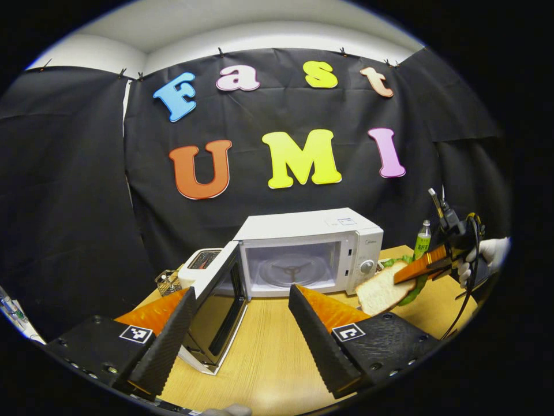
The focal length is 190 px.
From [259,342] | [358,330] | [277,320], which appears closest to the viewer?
[358,330]

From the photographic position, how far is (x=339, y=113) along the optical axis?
2.593 ft

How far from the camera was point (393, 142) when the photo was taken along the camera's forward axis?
0.781m

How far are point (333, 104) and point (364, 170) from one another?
413 millimetres

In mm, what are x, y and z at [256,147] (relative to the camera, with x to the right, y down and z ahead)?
(-85, -312, 786)

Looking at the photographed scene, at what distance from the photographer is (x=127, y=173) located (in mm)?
679

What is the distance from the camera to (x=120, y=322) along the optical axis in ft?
0.187

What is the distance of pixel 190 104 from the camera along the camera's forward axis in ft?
2.319

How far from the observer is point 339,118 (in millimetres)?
794

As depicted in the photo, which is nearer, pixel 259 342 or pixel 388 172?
pixel 259 342

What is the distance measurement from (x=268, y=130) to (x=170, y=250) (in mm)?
810

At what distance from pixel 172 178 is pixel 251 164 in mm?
374

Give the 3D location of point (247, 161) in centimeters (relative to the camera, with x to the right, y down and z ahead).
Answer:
(-12.7, -23.5, 78.8)

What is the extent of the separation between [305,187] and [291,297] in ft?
2.373

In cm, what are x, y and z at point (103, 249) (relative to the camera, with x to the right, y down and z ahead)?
(-74.6, 20.7, 51.5)

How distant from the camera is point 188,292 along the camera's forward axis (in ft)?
0.399

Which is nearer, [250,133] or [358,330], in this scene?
[358,330]

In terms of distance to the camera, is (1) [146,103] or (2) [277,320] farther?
(1) [146,103]

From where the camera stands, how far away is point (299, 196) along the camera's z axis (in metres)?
0.830

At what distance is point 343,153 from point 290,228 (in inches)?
21.98

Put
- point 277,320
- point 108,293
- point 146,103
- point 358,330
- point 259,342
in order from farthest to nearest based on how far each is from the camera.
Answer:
point 146,103 → point 108,293 → point 277,320 → point 259,342 → point 358,330

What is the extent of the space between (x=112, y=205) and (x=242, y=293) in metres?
0.714

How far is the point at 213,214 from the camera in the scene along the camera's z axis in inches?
30.80
